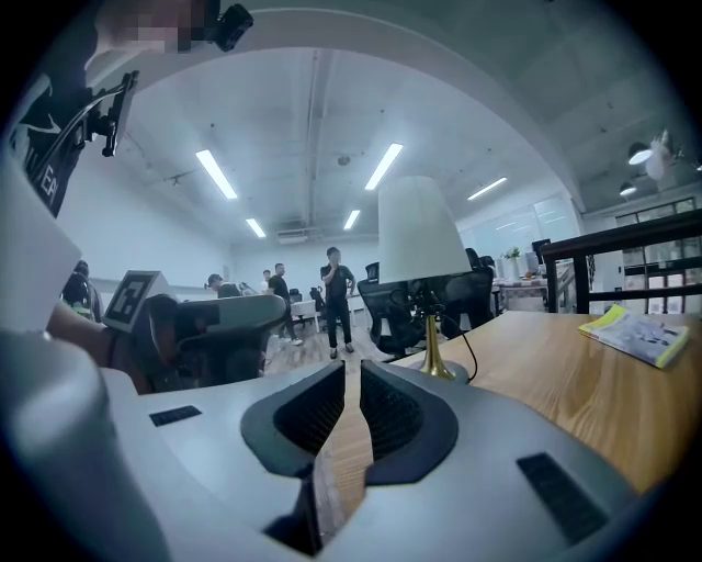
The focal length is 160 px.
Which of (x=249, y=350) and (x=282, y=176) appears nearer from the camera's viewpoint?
(x=249, y=350)

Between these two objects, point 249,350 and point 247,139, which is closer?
point 249,350

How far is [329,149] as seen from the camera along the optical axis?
8.902 feet

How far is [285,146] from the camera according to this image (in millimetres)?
2303

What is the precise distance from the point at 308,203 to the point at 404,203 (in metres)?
4.689

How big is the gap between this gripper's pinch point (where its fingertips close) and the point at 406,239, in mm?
190

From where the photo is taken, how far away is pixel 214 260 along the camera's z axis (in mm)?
3999

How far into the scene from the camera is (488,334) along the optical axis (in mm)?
439

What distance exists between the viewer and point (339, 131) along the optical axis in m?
2.304

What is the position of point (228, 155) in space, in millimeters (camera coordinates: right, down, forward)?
(-2133, -2170, 2053)

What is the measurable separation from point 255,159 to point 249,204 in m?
1.615

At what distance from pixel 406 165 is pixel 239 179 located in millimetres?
3802

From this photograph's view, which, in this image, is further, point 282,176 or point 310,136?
point 282,176

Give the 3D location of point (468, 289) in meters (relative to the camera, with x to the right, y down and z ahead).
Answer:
(0.921, 0.066, 1.153)

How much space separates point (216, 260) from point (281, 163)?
3442mm

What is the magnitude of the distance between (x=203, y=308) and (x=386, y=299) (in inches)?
54.75

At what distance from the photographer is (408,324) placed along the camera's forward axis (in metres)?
1.346

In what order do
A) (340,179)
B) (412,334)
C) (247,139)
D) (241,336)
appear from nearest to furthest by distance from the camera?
(241,336), (412,334), (247,139), (340,179)

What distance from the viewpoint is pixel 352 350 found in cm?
244.8

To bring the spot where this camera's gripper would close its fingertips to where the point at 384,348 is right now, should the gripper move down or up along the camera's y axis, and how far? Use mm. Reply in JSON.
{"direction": "down", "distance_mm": 555}

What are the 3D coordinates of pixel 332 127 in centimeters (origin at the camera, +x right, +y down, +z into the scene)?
(-32.8, -259.1, 220.8)

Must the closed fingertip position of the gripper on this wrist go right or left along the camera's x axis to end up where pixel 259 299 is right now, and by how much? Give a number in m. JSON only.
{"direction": "left", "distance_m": 0.074}

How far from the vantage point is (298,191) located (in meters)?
3.736

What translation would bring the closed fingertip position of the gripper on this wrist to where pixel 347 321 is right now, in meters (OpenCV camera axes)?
(-0.078, 0.614, 2.600)

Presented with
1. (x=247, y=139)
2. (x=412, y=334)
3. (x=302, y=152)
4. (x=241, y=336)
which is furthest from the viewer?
(x=302, y=152)

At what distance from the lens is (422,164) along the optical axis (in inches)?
134.53

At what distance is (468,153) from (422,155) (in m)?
1.223
